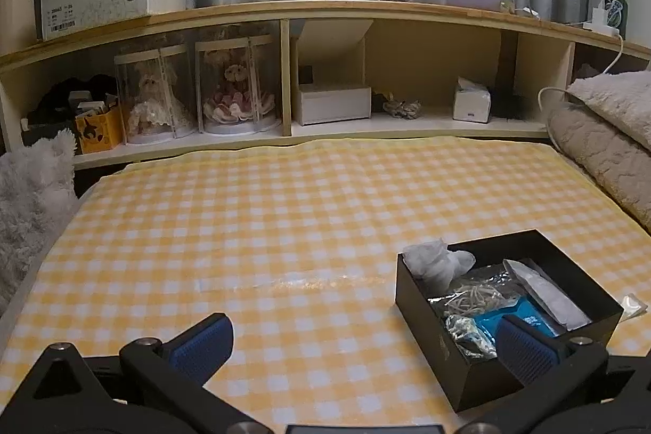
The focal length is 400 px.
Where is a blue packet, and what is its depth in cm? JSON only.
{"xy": [487, 321], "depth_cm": 36.6}
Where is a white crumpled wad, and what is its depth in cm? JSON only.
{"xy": [437, 259], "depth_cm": 40.2}
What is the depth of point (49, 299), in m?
0.378
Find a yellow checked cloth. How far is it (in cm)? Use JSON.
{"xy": [280, 224], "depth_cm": 57.7}
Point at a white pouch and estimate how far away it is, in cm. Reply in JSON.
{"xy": [549, 295], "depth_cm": 39.2}
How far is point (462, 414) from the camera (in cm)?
32.6
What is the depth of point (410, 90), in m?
1.056
